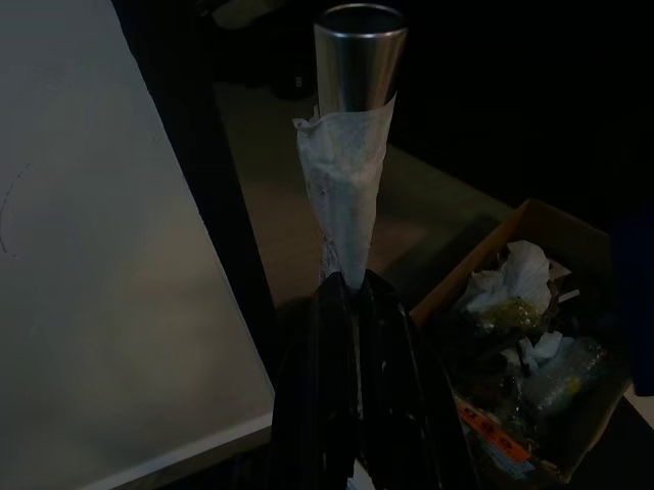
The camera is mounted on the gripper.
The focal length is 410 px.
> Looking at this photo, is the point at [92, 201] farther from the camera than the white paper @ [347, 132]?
yes
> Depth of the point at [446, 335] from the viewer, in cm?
Looks like 64.1 centimeters.
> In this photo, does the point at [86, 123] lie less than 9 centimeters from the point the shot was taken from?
no
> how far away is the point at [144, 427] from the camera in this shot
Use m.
Looks like 0.500 meters.
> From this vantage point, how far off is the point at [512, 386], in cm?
Close to 56.2 centimeters.
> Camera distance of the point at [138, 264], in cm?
I'd say 32.0 centimeters.
